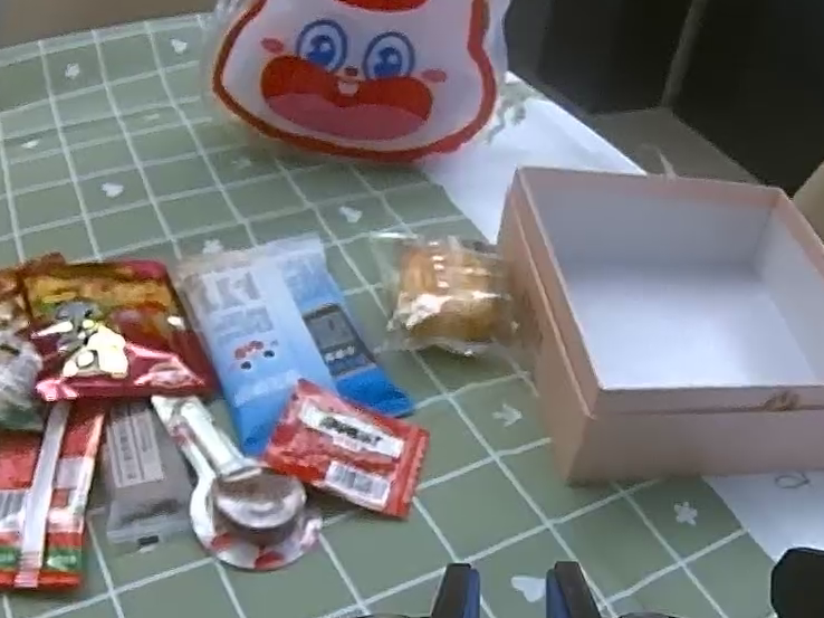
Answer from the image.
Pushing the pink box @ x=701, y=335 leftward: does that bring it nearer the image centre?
Yes.
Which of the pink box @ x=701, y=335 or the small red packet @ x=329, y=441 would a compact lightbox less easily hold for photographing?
The pink box.
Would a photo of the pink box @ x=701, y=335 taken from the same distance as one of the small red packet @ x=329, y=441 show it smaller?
No.
